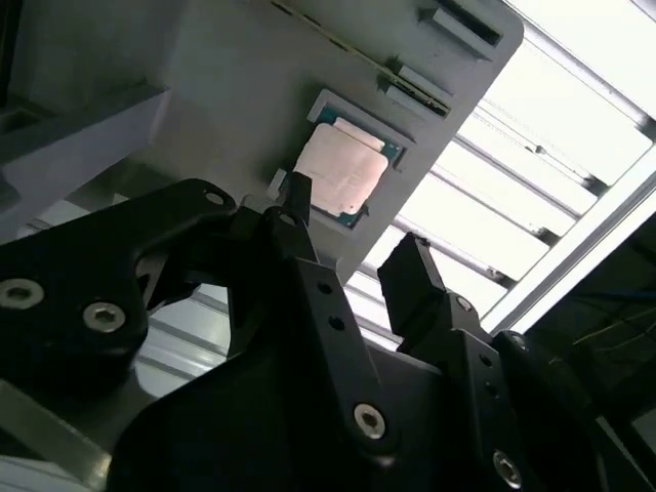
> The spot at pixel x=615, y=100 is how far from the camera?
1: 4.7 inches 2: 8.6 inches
2: 8.6 inches
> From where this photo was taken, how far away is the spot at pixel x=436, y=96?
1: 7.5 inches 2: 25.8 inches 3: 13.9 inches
1: 7.5 inches
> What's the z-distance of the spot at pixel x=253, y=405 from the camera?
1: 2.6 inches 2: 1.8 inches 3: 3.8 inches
1: 2.6 inches
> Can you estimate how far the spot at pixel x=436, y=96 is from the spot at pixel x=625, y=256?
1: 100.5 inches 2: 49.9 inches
2: 49.9 inches
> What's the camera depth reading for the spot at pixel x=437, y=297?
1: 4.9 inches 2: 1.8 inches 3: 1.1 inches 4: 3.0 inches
1: 4.9 inches
